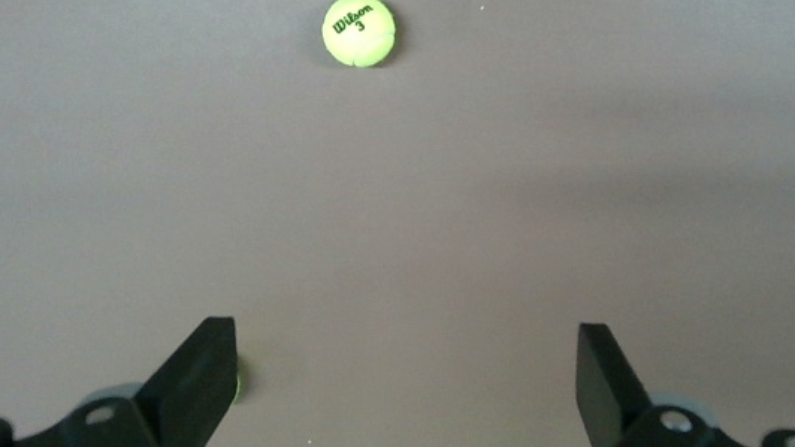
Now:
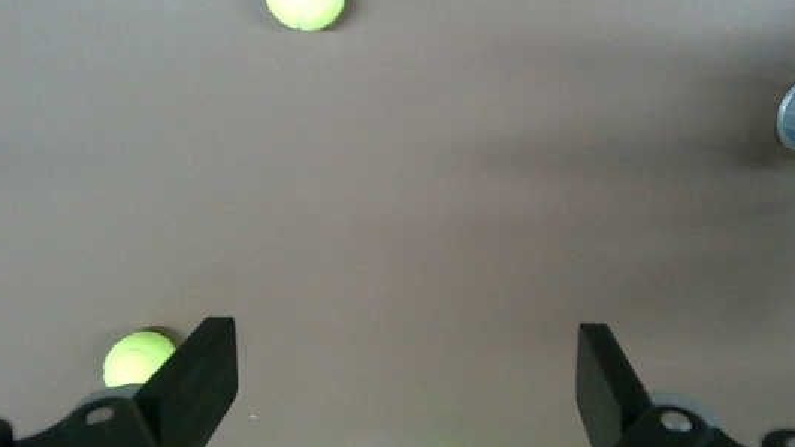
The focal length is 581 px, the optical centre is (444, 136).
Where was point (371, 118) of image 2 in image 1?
[420, 148]
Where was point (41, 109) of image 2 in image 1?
[124, 145]
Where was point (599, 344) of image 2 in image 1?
on the gripper
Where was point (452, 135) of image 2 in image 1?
[497, 162]
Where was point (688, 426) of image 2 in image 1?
on the gripper
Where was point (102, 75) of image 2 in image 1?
[177, 112]
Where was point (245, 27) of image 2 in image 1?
[305, 66]
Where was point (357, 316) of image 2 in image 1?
[409, 341]
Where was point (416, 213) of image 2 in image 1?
[464, 238]
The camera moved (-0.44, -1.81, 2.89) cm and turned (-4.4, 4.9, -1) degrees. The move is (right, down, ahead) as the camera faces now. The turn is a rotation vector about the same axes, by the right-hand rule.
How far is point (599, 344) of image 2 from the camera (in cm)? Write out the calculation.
Match in image 1: it moves with the camera, so can't triangulate
Depth: about 13.5 cm
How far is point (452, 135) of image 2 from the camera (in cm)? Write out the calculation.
Match in image 1: (497, 162)
Lens distortion: small
Without the rotation = (497, 162) rotated by (4.4, -4.9, 1) degrees = (447, 118)
Parallax in y = 118 - 135 = -17 px
Pixels from centre = 118 - 136 = -18 px
Depth = (focal length * move down - pixels from centre * move ahead) / parallax = (581 * (-1.81) - (-18) * 2.89) / (-17) = (-1051.61 - (-52.02)) / (-17) = -999.59 / (-17) = 58.8 cm
